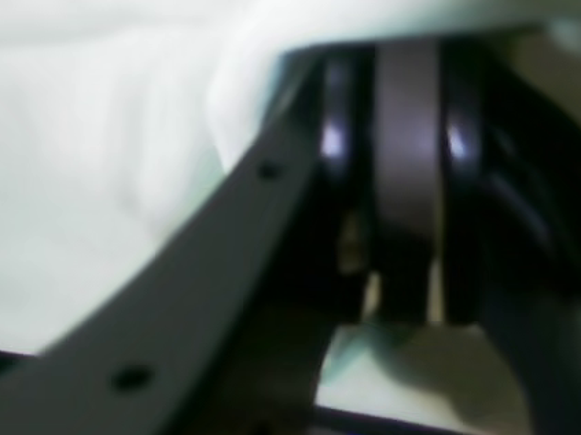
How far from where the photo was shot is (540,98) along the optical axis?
0.093 meters

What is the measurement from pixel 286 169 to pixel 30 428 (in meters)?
0.038

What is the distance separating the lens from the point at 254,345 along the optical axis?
0.071m

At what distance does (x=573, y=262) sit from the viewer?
0.231 feet

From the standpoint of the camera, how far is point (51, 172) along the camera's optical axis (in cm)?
23.3

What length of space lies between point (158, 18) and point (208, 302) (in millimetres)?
120

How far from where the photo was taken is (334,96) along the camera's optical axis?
92mm

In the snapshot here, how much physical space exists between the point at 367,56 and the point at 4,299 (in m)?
0.204

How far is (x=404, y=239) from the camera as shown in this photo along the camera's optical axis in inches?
3.62

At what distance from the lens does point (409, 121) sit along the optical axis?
0.088m

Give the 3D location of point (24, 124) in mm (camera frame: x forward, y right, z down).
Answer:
(231, -75, -28)

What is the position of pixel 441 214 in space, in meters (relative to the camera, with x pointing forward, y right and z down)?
(0.091, 0.019, 0.000)

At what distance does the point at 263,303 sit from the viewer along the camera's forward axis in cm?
7.1

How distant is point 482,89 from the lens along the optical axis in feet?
0.296

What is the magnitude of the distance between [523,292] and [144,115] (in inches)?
5.03

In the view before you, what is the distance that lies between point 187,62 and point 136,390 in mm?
122

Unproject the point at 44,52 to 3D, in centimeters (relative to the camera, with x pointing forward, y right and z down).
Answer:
(21.0, -6.4, -4.5)
